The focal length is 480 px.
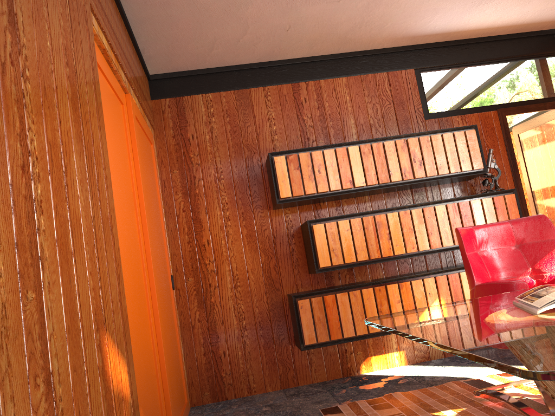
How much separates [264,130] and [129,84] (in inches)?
49.5

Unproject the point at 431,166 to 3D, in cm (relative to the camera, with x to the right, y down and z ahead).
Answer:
(117, -31, 364)

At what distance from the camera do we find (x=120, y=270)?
1.87m

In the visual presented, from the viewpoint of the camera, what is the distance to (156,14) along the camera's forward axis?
3019 mm

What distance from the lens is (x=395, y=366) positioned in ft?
12.2

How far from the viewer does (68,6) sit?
5.48ft

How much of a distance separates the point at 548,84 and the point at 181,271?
3524 millimetres

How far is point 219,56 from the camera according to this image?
372 cm

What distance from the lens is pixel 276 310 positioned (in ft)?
12.1

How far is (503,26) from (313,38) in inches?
66.0

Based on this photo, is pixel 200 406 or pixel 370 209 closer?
pixel 200 406

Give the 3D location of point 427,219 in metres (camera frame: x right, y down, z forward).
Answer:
(1.12, 0.08, 3.58)

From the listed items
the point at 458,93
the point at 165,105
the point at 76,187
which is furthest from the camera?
the point at 458,93

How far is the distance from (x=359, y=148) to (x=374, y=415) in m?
1.87

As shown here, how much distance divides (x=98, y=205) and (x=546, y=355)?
1397 millimetres

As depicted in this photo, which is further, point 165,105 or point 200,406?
point 165,105

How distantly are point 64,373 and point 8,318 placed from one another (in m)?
0.30

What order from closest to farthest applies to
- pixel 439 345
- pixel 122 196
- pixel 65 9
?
pixel 439 345, pixel 65 9, pixel 122 196

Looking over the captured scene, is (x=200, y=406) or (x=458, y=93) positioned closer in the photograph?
(x=200, y=406)

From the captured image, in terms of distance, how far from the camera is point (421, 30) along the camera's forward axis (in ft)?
12.6

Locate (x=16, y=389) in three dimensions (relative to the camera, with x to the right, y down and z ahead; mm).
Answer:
(-479, 333, 881)

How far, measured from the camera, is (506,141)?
160 inches

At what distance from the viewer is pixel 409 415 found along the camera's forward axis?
2595 millimetres
